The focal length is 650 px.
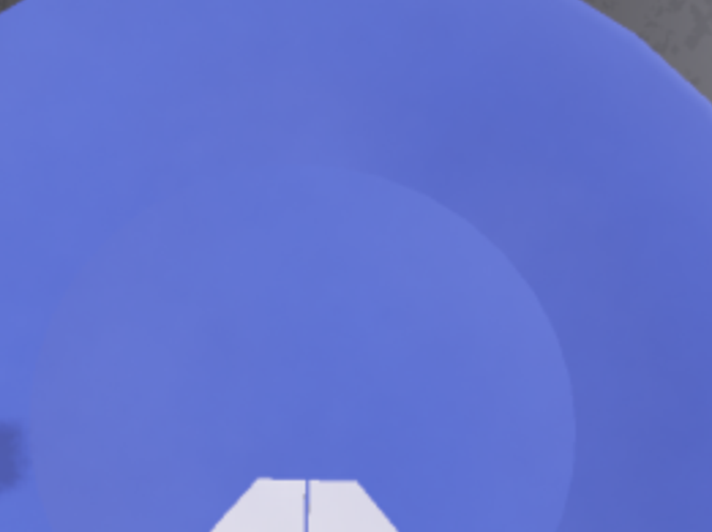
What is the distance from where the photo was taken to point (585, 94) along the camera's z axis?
0.152m

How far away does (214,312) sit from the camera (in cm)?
17.3

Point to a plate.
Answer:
(309,306)

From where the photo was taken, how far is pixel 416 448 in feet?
0.598

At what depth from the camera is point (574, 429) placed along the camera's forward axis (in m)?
0.183

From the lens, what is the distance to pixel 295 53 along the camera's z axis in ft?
0.501

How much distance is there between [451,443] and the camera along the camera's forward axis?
0.598 feet

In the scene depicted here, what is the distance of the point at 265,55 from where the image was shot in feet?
0.502

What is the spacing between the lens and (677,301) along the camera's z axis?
16.7 centimetres
